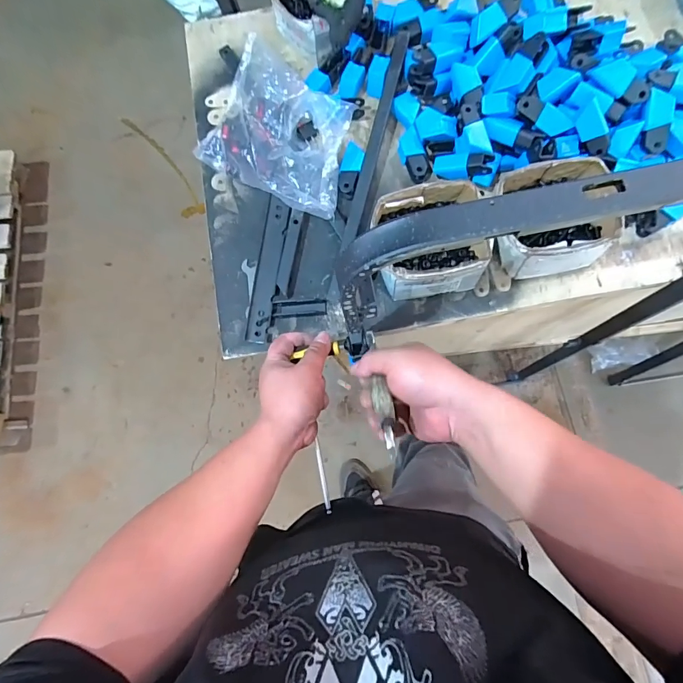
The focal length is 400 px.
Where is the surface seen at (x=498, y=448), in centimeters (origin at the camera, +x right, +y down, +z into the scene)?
(13.1, 9.0, 33.4)

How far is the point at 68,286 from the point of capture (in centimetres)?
152.9

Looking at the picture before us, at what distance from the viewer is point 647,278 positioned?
0.607m

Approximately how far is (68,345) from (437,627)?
5.370 ft

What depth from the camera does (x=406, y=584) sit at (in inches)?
10.44

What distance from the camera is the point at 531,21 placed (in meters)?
0.601

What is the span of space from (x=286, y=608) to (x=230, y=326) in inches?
16.95

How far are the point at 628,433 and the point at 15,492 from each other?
207.6 cm

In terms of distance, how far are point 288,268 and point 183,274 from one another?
995 mm

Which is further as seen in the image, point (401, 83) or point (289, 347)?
point (401, 83)

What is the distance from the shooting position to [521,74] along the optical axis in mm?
588

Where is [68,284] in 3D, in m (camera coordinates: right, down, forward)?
(-1.046, -0.218, 1.534)

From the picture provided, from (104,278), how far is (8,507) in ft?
2.837

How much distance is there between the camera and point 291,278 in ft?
2.068

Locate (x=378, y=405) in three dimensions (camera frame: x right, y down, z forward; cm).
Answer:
(3.5, 5.9, 37.1)

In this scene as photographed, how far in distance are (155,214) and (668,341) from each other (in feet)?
5.990

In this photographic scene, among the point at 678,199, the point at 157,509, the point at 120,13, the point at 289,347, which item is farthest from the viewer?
the point at 120,13

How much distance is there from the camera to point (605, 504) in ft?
0.976

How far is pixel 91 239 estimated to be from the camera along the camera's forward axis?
5.019ft

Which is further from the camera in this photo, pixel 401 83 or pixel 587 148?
pixel 401 83

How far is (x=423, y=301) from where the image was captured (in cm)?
61.7

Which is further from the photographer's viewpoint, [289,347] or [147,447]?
[147,447]

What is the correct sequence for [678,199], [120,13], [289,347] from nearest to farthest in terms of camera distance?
[678,199]
[289,347]
[120,13]
